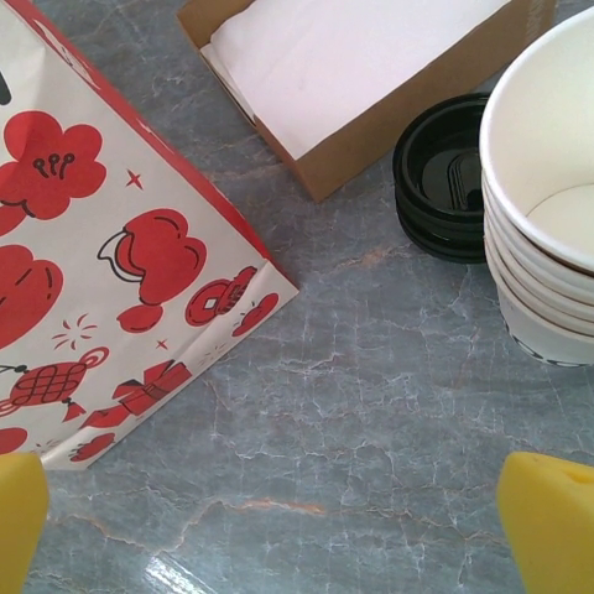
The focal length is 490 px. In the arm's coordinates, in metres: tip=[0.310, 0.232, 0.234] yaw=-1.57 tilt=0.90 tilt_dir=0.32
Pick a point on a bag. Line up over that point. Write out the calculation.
Bag: pixel (62, 272)
Where the gripper would land: (409, 482)
Gap right in the image ≈ -0.114 m
Gap up in the image ≈ 0.083 m
Image right, in the arm's axes = (cos(yaw), sin(yaw)) = (cos(-1.57), sin(-1.57)) = (0.001, -1.000)
Image up, in the arm's axes = (-sin(yaw), cos(yaw)) = (1.000, 0.001)
Move = gap right · image right + gap up · image up = -0.114 · (0.001, -1.000) + 0.083 · (1.000, 0.001) = (0.083, 0.114) m
Goal = tip + move = (0.310, 0.232) + (0.083, 0.114) = (0.393, 0.346) m
Distance to move = √(0.083² + 0.114²) = 0.141 m
Lined up to begin with (within 0.02 m)? 0.141 ≥ 0.02, so no
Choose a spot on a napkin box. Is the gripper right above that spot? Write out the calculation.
Napkin box: pixel (494, 43)
Where the gripper would land: (409, 482)
Gap right in the image ≈ 0.088 m
Gap up in the image ≈ 0.268 m
Image right, in the arm's axes = (cos(yaw), sin(yaw)) = (cos(-1.57), sin(-1.57)) = (0.001, -1.000)
Image up, in the arm's axes = (-sin(yaw), cos(yaw)) = (1.000, 0.001)
Move = gap right · image right + gap up · image up = 0.088 · (0.001, -1.000) + 0.268 · (1.000, 0.001) = (0.268, -0.088) m
Goal = tip + move = (0.310, 0.232) + (0.268, -0.088) = (0.578, 0.144) m
Distance to move = √(0.268² + (-0.088)²) = 0.282 m
Lined up (within 0.02 m)? 0.282 ≥ 0.02, so no
